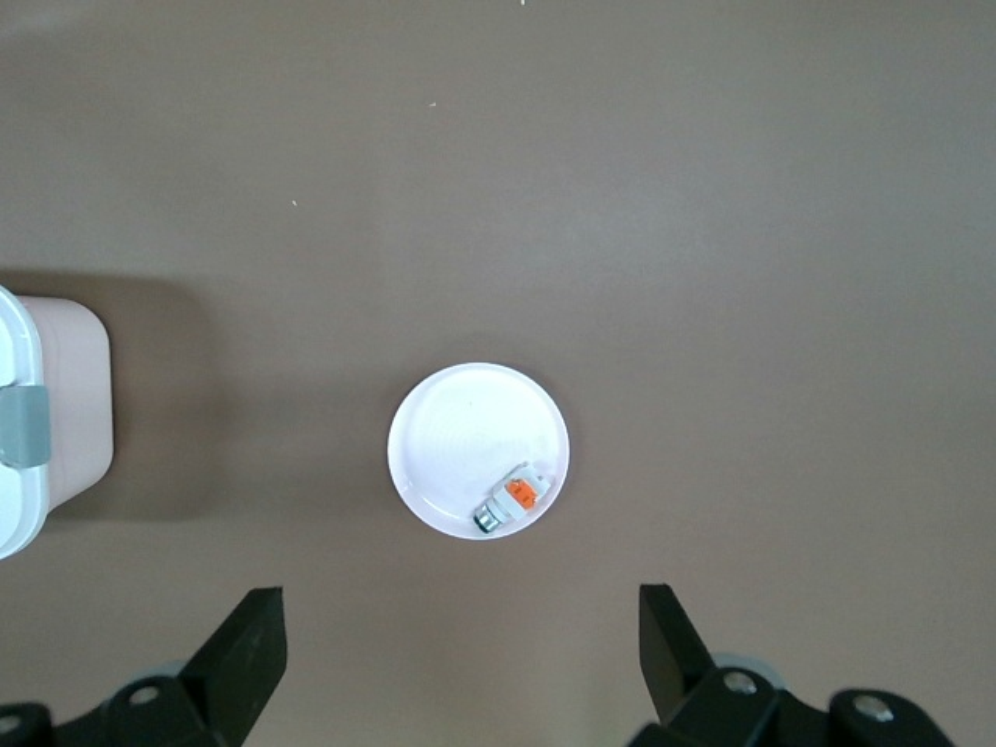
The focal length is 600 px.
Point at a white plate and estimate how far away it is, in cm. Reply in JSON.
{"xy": [475, 420], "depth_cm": 62.2}
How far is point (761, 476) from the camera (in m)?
0.636
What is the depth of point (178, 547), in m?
0.644
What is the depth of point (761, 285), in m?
0.609
